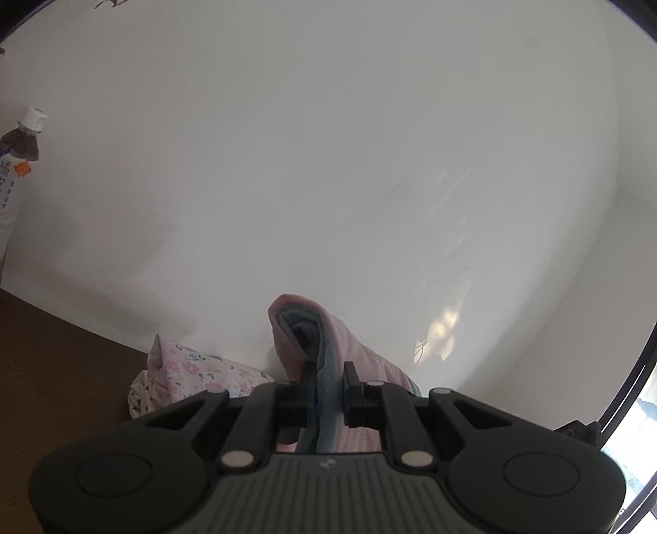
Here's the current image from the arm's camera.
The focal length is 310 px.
Distance of the surface at (157, 112) from camera < 5 inches? Yes or no?
no
Depth order question: does the surface at (304, 212) come after the surface at (562, 201) going away from the camera? Yes or no?
no
Can you tell me whether the surface at (401, 308) or the surface at (523, 396) is closer to the camera?
the surface at (401, 308)
What's the distance between the surface at (429, 318) and the surface at (523, 396)? Roughly is fine. Say it as you would aloud.
forty-five inches
Which lies at a shorter distance from the camera: the surface at (490, 90) or the surface at (429, 318)?
the surface at (490, 90)
